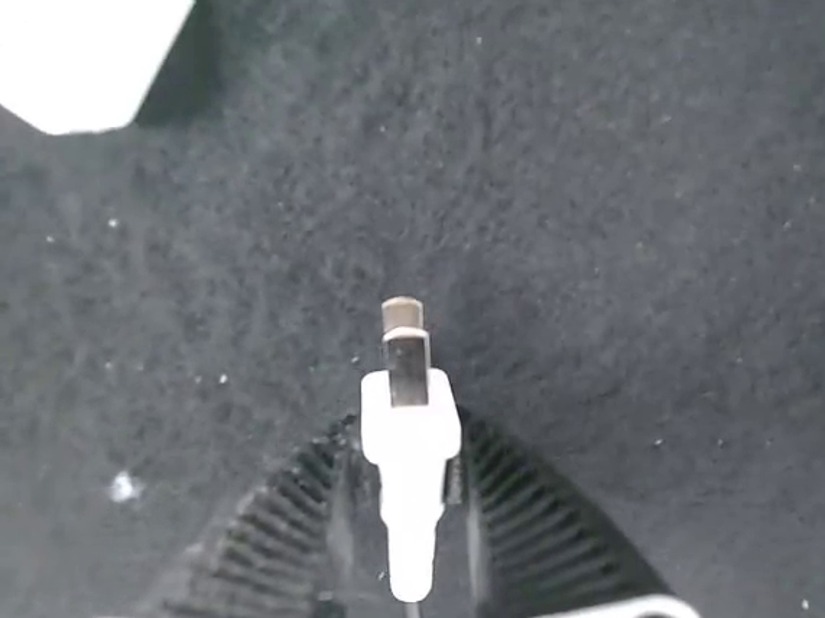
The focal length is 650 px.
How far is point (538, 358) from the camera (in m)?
0.13
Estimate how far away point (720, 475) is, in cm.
14.0
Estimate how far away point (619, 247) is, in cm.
12.2
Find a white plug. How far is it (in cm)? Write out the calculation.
Position in the image: (412, 412)
Endpoints: (366, 458), (461, 439)
Span in pixels = √((461 − 366)² + (458 − 439)²) = 97 px
Real span ≈ 1.7 cm
Distance from the camera = focal length × real span / span in pixels = 650 × 1.7 / 97 = 11.4 cm
